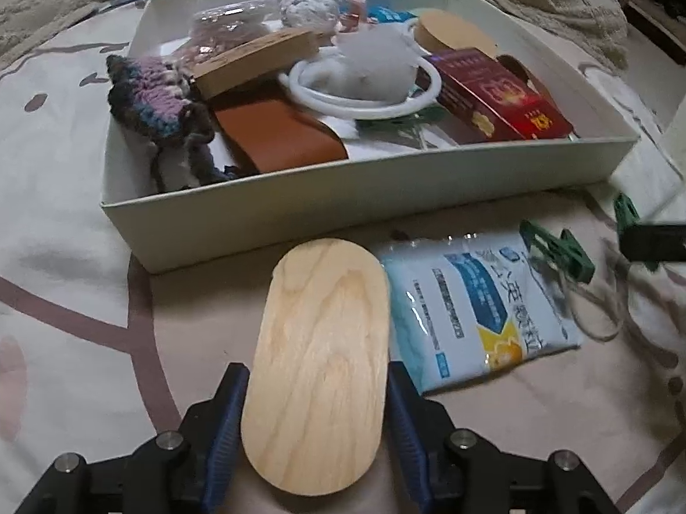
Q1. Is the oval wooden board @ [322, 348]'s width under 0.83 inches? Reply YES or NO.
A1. NO.

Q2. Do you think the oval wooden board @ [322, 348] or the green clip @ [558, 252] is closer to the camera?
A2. Between the oval wooden board @ [322, 348] and the green clip @ [558, 252], the one that comes first in depth is the oval wooden board.

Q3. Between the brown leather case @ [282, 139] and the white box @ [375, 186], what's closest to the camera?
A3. In the comparison between the brown leather case @ [282, 139] and the white box @ [375, 186], the closer to the camera is the white box.

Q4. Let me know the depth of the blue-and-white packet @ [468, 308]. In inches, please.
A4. The blue-and-white packet @ [468, 308] appears at a camera distance of 5.3 inches.

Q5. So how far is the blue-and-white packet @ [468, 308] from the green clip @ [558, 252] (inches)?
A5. The blue-and-white packet @ [468, 308] and the green clip @ [558, 252] are 2.3 inches apart.

